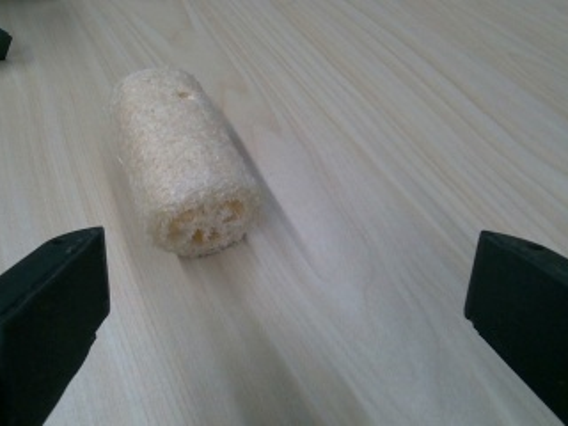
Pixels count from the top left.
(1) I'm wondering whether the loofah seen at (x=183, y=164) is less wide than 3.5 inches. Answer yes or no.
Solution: yes
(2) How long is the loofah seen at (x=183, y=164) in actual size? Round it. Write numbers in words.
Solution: four inches
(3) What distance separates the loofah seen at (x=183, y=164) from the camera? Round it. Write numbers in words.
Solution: six inches
